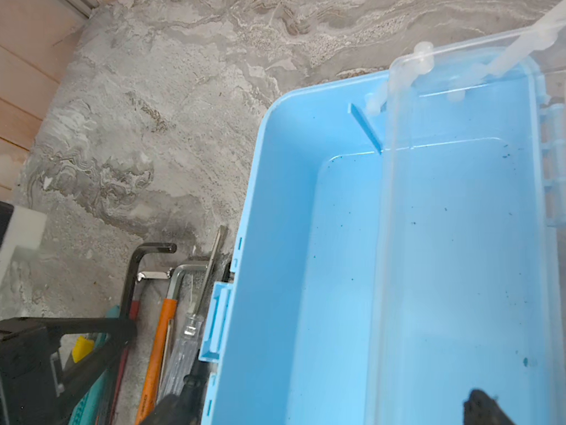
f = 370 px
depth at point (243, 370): 8.2 inches
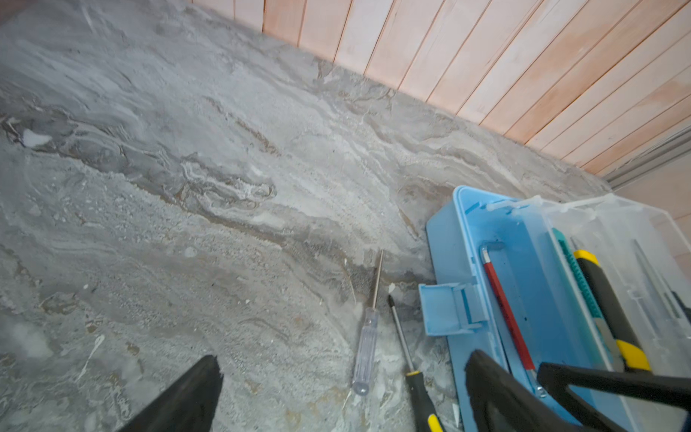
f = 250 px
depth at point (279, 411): 8.2 inches
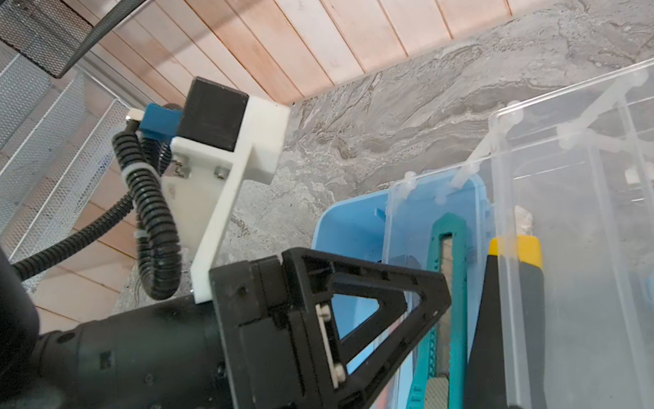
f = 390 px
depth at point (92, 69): 30.0 inches
